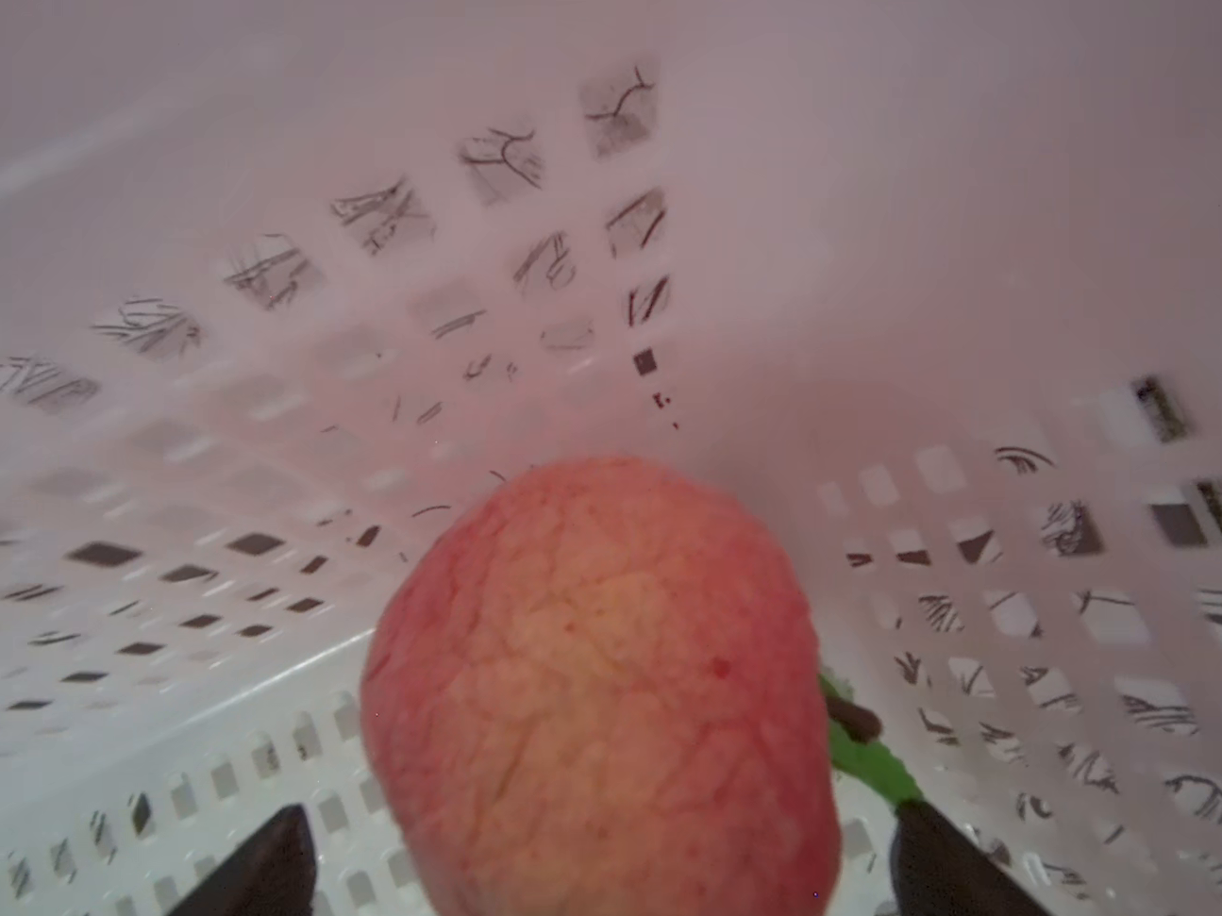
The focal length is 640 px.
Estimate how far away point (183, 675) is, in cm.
12.4
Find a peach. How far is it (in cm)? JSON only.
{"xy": [599, 740], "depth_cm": 7.0}
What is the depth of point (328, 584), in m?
0.115
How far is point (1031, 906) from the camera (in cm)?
7.3
